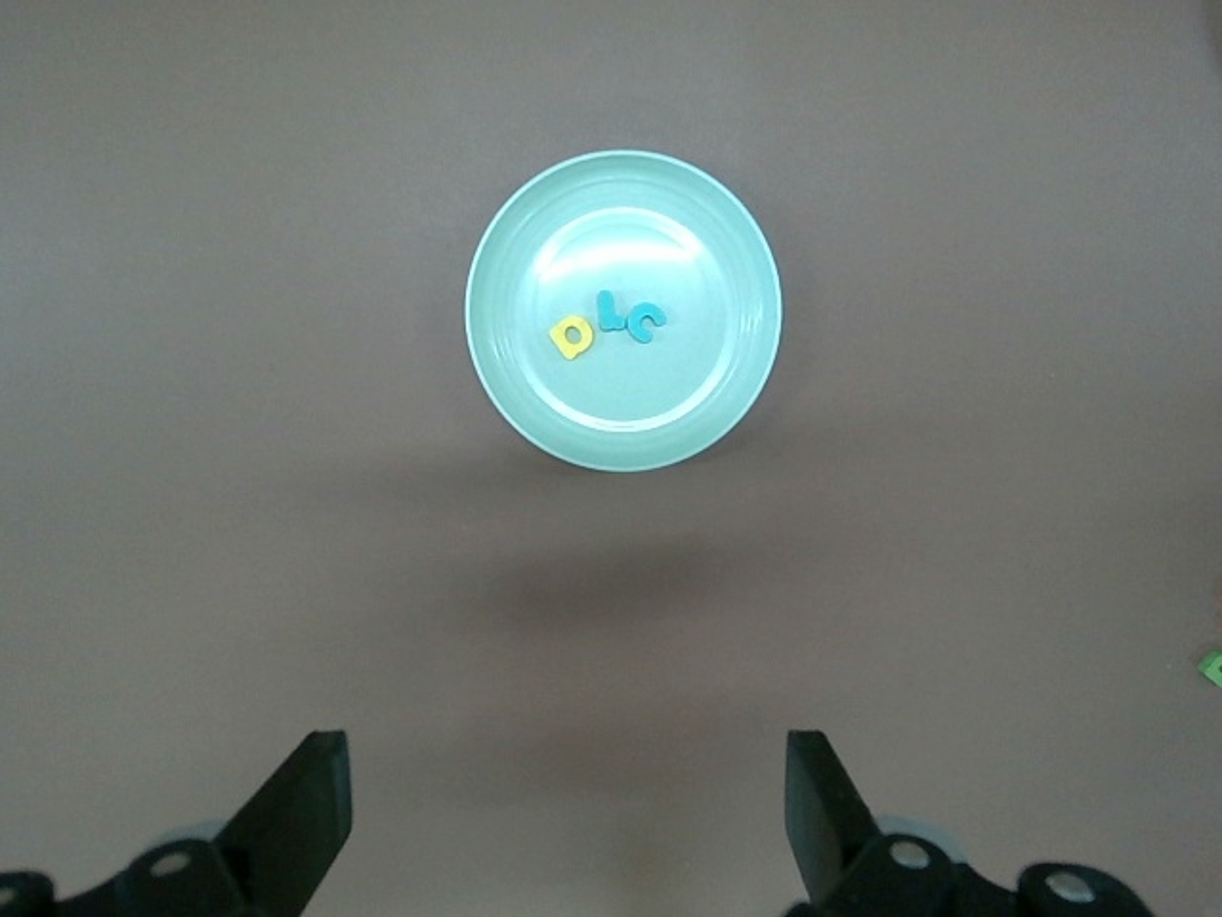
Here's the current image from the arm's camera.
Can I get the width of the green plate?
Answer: 0.197 m
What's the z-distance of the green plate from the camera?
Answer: 0.480 m
